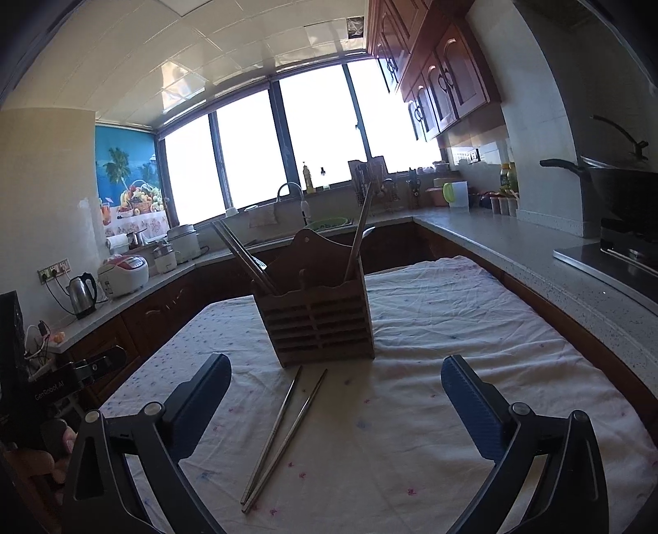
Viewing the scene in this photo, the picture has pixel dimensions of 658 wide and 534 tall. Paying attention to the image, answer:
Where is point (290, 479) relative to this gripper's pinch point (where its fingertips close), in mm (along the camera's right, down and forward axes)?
(-38, 134, 36)

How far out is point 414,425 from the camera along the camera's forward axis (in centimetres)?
19.9

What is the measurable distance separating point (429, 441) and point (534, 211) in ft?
2.61

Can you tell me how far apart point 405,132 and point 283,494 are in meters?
2.14

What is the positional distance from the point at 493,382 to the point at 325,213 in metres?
1.66

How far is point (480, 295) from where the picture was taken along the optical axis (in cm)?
39.6

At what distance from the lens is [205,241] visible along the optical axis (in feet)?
6.25

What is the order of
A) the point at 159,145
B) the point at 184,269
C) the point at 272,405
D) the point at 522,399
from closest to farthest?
the point at 522,399 < the point at 272,405 < the point at 184,269 < the point at 159,145

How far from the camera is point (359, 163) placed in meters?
1.60

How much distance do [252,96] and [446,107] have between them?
63.35 inches

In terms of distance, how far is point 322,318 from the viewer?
309 millimetres

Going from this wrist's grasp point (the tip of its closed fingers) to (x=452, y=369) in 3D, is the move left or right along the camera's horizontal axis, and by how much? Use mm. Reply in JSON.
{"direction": "right", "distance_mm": 47}

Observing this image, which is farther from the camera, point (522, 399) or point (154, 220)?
point (154, 220)

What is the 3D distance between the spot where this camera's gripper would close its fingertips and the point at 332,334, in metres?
0.19

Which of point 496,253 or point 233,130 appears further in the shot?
point 233,130

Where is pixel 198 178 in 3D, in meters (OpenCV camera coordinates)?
(-1.224, -0.923, 1.909)

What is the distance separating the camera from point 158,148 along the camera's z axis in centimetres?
176.4

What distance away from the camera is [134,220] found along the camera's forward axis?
151.8 cm

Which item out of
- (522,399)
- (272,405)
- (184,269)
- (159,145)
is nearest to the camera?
(522,399)

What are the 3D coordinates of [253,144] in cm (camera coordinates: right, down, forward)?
(-66.8, -113.0, 179.9)

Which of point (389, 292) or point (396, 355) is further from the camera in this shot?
point (389, 292)

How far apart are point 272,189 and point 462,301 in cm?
184.8

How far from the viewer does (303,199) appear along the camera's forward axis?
1655 mm

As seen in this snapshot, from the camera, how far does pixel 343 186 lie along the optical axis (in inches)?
66.54

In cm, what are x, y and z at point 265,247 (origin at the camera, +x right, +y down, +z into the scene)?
(-37.7, -18.5, 136.4)

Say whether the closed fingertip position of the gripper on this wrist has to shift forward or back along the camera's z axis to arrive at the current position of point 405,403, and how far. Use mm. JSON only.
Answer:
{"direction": "forward", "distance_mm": 99}

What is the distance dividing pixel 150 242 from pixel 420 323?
1.96 metres
